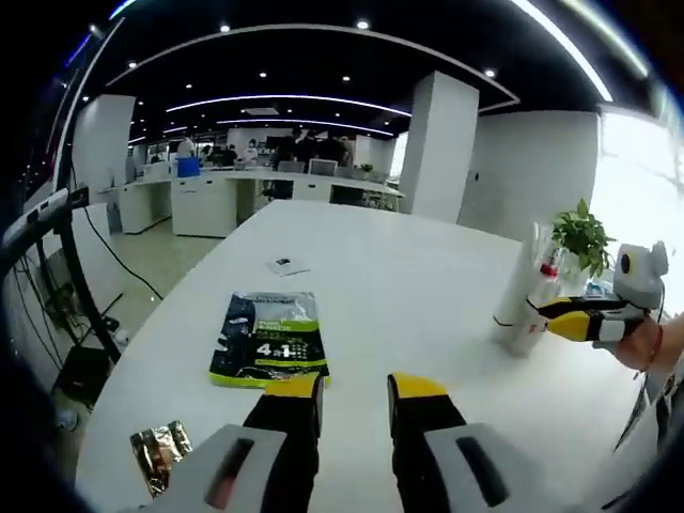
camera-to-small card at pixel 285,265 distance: 401 mm.
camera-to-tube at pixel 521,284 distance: 236 mm.
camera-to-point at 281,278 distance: 357 mm.
